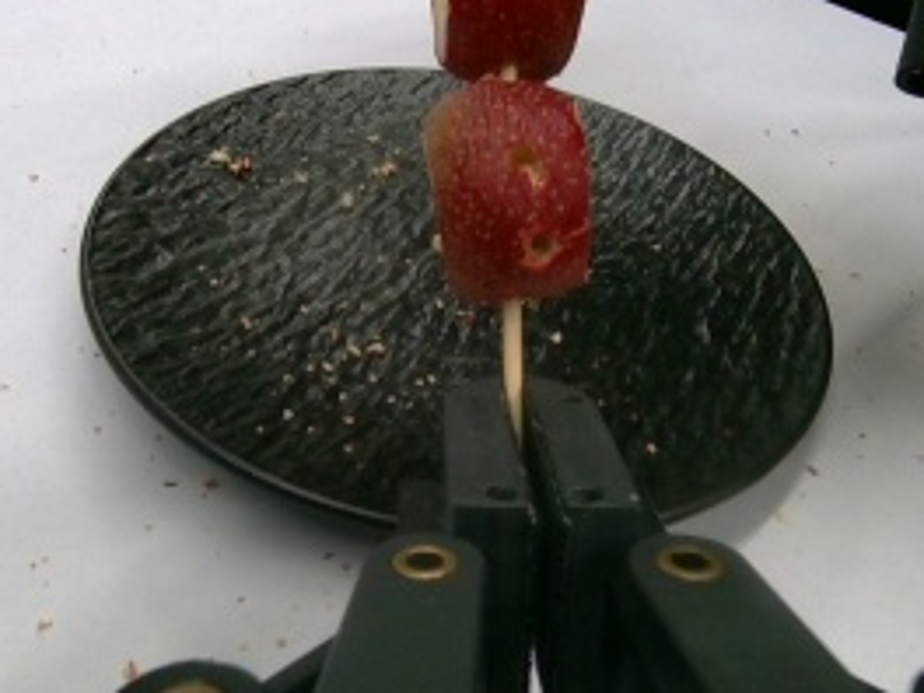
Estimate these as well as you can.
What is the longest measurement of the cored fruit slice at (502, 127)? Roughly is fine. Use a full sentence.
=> At full length, the cored fruit slice at (502, 127) measures close to 3 cm.
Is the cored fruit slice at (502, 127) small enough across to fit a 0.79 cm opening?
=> No
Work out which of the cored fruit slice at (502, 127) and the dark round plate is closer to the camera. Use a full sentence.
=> Between the cored fruit slice at (502, 127) and the dark round plate, the lens is nearest to the cored fruit slice.
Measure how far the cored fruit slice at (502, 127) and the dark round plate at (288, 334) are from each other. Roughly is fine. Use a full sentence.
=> The dark round plate at (288, 334) lies at a distance from the cored fruit slice at (502, 127) of about 12 cm.
